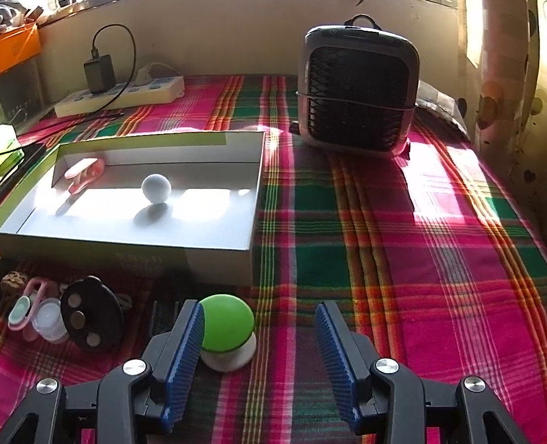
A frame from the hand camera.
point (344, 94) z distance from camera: 26.3 cm
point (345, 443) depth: 12.1 cm
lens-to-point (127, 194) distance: 26.2 cm
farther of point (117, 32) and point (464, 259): point (117, 32)
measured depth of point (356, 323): 17.3 cm
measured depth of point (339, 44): 23.7 cm
